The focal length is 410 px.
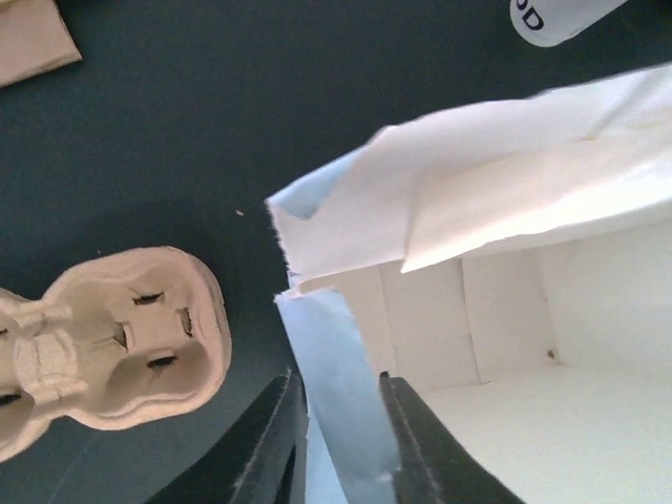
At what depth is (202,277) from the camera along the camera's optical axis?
0.257 meters

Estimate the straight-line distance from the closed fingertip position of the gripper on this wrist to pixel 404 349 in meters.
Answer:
0.234

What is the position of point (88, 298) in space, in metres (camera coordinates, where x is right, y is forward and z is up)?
(-0.163, 0.267, -0.029)

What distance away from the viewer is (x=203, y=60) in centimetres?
31.7

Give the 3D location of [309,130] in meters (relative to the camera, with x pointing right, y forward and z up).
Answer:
(-0.022, 0.324, 0.097)

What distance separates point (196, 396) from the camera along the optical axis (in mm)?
256

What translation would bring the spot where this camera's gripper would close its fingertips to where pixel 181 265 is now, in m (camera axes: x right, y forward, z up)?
(-0.098, 0.161, 0.026)

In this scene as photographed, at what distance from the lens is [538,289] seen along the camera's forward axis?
33.0 cm

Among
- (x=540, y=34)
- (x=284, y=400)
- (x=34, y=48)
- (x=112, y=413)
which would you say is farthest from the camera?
(x=540, y=34)

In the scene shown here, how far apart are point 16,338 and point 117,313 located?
58 mm

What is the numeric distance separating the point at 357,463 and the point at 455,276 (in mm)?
258

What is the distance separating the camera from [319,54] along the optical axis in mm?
328

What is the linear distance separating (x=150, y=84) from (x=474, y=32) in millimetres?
266

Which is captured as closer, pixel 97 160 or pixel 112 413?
pixel 112 413

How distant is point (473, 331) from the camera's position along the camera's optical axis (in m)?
0.325

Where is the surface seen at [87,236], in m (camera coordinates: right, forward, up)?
(-0.185, 0.302, 0.013)

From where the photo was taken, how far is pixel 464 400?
30.1 centimetres

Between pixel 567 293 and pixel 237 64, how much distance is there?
308 mm

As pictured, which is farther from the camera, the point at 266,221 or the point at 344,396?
the point at 266,221

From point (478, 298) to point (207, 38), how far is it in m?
0.294

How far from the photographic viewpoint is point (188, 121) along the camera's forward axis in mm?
314

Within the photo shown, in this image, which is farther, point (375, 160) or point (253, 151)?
point (253, 151)

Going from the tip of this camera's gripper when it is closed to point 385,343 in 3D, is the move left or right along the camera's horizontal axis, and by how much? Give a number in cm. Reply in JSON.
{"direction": "right", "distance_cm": 3.6}

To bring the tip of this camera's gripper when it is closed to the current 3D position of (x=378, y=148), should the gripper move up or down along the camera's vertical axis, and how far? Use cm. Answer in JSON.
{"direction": "up", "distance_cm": 5.8}

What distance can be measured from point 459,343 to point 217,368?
183 millimetres

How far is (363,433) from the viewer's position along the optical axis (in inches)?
3.33

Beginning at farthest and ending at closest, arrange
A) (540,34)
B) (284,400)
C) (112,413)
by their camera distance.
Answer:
(540,34) > (112,413) > (284,400)
